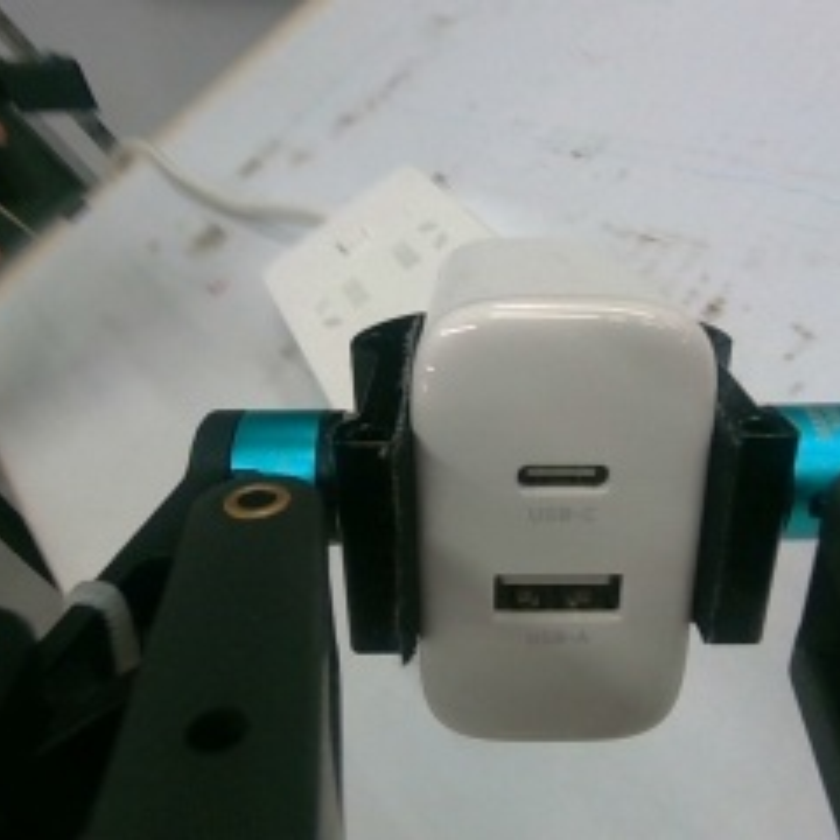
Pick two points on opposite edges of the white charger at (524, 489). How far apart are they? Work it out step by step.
Physical size ≈ 3.3 cm
Edge pixels: (418, 482), (701, 503)
Size in the image = √((701 - 418)² + (503 - 482)²) = 284 px
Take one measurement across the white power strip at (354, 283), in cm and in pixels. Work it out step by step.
Physical size ≈ 9.2 cm
Edge pixels: (301, 349), (434, 186)
Size in the image = √((434 - 301)² + (349 - 186)²) = 210 px
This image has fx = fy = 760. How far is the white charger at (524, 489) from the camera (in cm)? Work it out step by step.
Distance from the camera = focal length × physical size / size in the image = 760 × 3.3 / 284 = 8.8 cm
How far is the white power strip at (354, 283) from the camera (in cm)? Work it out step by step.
Distance from the camera = focal length × physical size / size in the image = 760 × 9.2 / 210 = 33.3 cm
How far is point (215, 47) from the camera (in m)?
1.716
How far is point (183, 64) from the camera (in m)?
1.749
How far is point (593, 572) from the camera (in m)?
0.090
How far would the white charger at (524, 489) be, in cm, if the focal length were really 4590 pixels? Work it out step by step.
Distance from the camera = focal length × physical size / size in the image = 4590 × 3.3 / 284 = 53.3 cm
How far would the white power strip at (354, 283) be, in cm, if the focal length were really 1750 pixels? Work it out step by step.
Distance from the camera = focal length × physical size / size in the image = 1750 × 9.2 / 210 = 76.7 cm
